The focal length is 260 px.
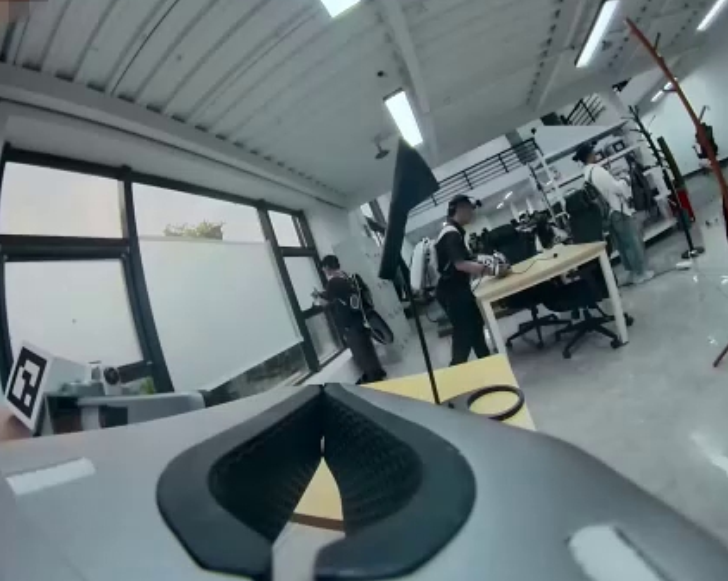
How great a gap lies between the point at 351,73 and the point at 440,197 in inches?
276.65

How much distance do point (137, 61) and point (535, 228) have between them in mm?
4730

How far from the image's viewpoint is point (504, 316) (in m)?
3.40

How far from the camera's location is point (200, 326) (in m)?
1.79

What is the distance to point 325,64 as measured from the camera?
1612mm

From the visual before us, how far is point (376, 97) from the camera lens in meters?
2.25

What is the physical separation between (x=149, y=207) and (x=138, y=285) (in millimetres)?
730

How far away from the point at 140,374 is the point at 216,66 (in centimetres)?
214.5

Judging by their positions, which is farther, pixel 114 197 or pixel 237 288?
pixel 237 288

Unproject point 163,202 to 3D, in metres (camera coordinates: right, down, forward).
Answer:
(-1.684, -0.715, 1.709)

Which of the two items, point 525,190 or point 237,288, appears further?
point 525,190

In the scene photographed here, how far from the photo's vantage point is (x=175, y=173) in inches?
68.20

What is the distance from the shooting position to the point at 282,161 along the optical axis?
2.77 meters

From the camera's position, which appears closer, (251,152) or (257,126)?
(257,126)

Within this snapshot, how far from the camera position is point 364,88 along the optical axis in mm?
2065

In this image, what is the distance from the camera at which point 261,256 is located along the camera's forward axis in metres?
2.72

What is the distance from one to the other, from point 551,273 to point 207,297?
256.9cm

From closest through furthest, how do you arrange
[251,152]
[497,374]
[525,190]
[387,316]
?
[497,374]
[251,152]
[387,316]
[525,190]

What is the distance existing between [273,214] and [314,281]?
3.564 feet

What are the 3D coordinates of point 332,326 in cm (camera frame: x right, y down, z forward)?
(-44.5, 52.0, 368.5)

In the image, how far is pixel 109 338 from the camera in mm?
1125

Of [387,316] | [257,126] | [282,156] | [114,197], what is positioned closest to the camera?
[114,197]

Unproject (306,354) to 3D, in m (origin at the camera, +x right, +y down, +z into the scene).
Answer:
(-0.643, 0.739, 2.903)
